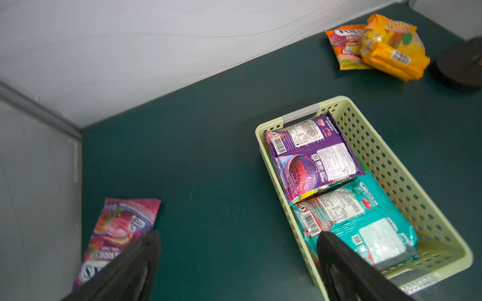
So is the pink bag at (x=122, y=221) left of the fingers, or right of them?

Left.

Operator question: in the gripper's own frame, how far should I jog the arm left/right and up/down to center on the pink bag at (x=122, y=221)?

23.8cm left and 19.9cm down.

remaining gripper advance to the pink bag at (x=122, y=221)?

18.1cm.

